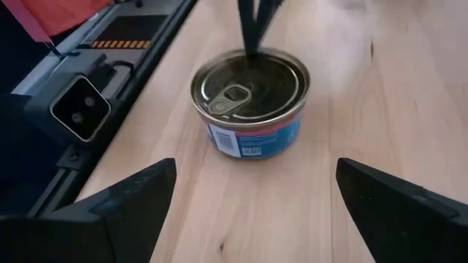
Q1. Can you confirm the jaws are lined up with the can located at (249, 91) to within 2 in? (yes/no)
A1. yes

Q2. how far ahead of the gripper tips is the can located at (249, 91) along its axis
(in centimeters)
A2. 6.9

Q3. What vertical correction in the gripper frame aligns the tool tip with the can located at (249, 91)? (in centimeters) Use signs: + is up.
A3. 2.4

